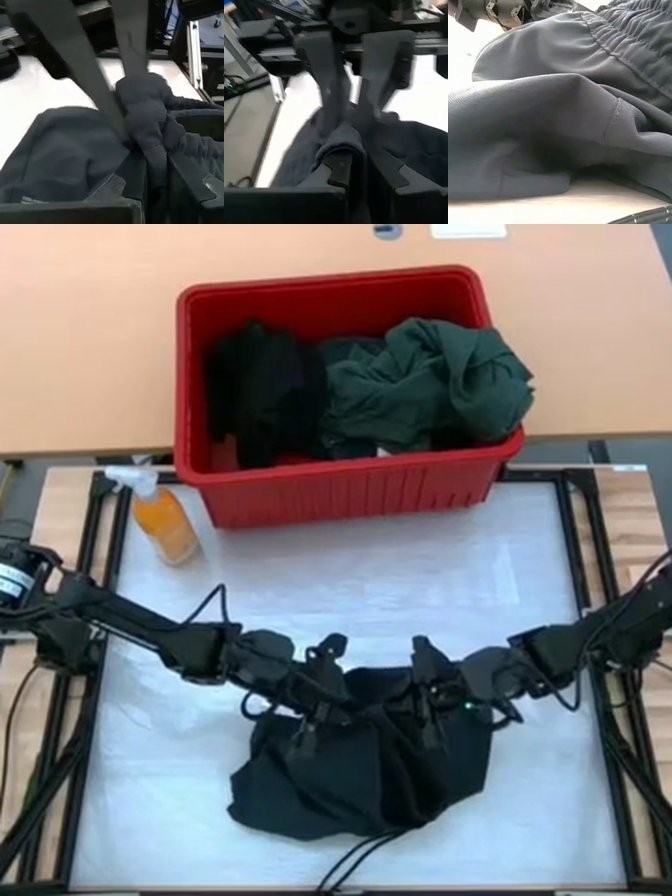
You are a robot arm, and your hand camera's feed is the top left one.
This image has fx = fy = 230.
Find the distance between the gathered waistband at column 149, row 132 and the camera. Use cm. Leave out the unit.
Answer:
10.1
How far into the scene is the surface at column 120, row 24, counting from the camera in cm? Leave out the unit.
Answer:
13.0
At what distance from the camera does the surface at column 161, row 198 appear in cm? Leave out the unit.
Answer:
9.2
what depth is the surface at column 76, row 104 at
Use cm. Leave out the unit.
Answer:
39.6
